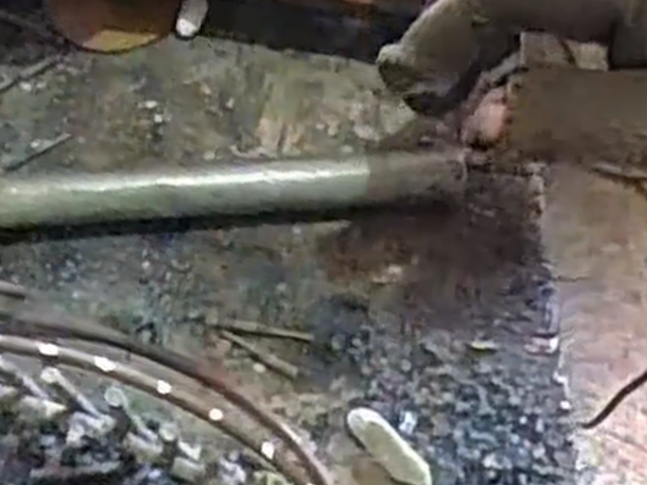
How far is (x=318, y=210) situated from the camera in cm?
43.2

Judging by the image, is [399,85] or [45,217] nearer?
[399,85]

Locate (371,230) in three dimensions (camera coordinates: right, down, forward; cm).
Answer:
(2.0, -0.5, 43.8)

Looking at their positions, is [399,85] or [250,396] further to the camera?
[250,396]

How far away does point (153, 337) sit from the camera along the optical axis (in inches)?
16.39

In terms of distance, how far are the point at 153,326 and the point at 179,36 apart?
0.464 ft

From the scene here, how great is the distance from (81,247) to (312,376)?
113 mm

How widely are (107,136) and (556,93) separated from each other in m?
0.221

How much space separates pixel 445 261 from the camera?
0.434m

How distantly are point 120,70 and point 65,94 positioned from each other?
0.028 m

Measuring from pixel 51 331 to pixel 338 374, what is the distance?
0.383 feet

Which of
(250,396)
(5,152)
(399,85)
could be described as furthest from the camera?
(5,152)

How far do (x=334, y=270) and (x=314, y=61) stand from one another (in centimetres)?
10.5

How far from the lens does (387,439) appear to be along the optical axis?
0.398 metres

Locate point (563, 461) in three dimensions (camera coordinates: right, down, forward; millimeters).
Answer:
(87, 80, 395)

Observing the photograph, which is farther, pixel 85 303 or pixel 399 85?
pixel 85 303

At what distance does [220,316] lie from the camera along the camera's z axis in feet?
1.377

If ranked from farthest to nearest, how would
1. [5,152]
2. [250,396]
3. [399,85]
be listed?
[5,152] → [250,396] → [399,85]

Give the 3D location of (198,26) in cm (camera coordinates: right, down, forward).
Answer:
(-5.8, -10.1, 47.1)

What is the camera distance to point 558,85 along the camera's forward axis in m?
0.310

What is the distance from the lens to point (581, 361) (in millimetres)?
1341

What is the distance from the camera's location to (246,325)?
1.369ft

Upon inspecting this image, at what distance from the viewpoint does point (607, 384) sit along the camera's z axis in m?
1.342
